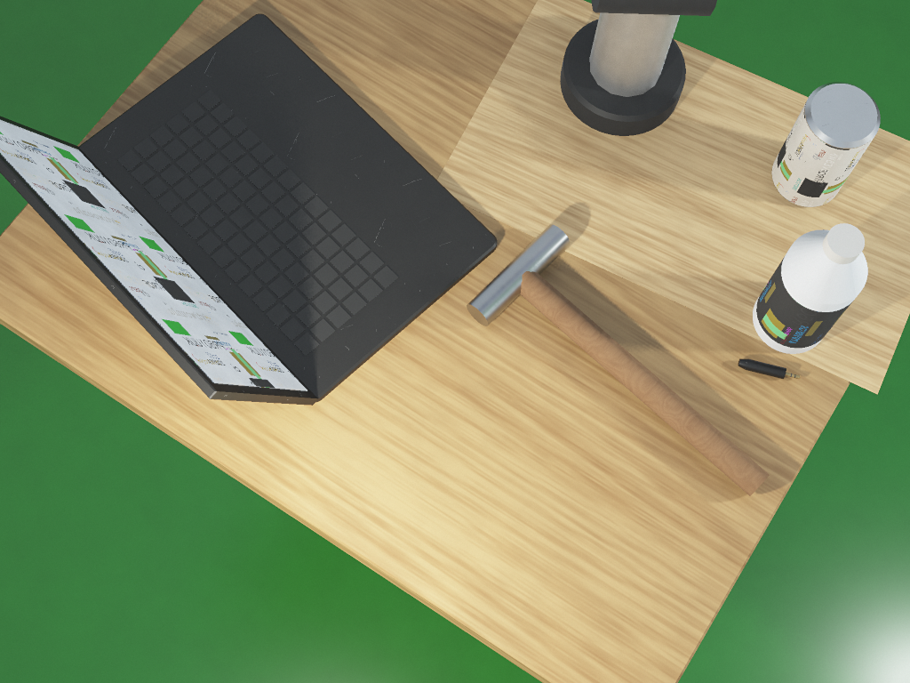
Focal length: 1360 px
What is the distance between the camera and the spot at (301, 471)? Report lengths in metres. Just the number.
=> 1.17
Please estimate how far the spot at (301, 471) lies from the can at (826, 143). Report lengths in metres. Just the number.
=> 0.53
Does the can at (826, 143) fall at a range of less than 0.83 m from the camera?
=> No
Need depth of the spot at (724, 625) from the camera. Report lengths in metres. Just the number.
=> 2.00
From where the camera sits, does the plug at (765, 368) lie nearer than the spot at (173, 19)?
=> Yes
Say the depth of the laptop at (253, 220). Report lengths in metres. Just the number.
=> 1.24
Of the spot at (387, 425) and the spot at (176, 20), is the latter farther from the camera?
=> Yes
